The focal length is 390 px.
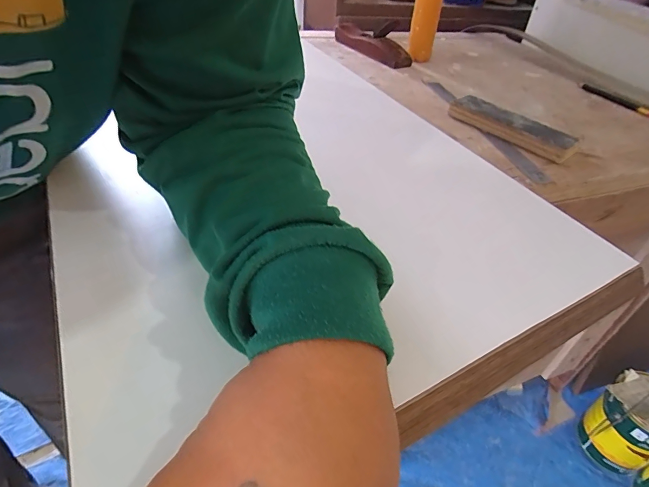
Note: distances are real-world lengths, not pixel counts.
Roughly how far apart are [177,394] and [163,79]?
191 mm

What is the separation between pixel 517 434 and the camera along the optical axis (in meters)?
0.960

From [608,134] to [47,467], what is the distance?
1.242 metres

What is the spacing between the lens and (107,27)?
221 millimetres

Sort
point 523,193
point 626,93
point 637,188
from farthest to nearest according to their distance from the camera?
point 626,93 → point 637,188 → point 523,193

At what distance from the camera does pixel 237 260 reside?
7.84 inches

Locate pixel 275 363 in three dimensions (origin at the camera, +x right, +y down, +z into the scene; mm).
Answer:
(-19, 48, 158)

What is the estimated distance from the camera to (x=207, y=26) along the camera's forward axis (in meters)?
0.230

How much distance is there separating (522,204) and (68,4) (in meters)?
0.403

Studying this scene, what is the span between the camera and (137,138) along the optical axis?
304 mm

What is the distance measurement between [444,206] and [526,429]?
2.599 feet

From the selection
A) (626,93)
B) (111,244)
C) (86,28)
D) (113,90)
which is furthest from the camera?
(626,93)

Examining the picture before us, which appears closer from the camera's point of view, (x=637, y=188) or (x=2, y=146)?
(x=2, y=146)

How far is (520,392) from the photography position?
1.008 meters

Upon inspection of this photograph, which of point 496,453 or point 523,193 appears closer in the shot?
point 523,193

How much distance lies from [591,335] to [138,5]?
102.9 centimetres

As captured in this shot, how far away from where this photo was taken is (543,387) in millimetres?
1052

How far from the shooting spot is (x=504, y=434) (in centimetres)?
96.6

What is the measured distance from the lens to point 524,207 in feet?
1.325

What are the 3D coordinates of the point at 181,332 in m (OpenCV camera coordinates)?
(-0.085, 0.053, 0.243)

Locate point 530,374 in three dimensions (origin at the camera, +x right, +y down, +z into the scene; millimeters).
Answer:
(519, 329, 934)

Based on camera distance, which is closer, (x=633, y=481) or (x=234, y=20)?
(x=234, y=20)

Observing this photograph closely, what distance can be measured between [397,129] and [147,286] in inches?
15.43
